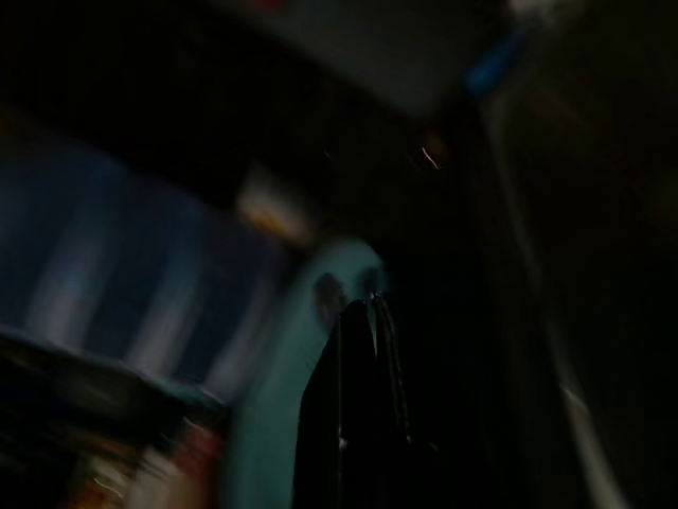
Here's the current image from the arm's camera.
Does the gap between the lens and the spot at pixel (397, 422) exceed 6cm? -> yes
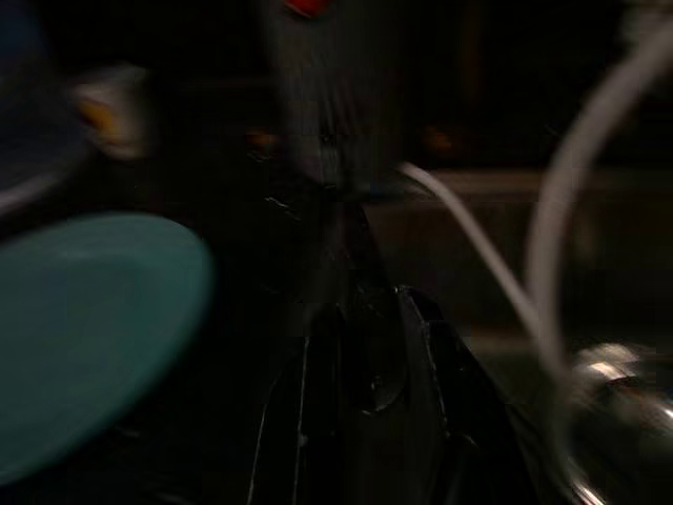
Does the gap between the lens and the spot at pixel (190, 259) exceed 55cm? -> no
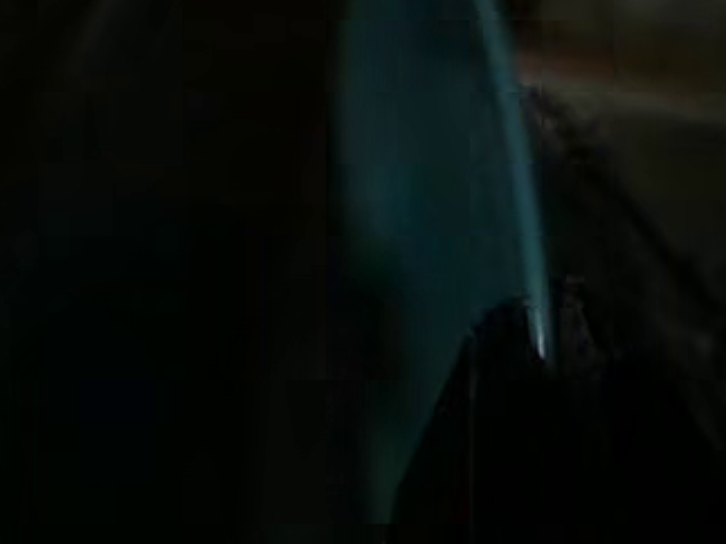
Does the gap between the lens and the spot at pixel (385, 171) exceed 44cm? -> no
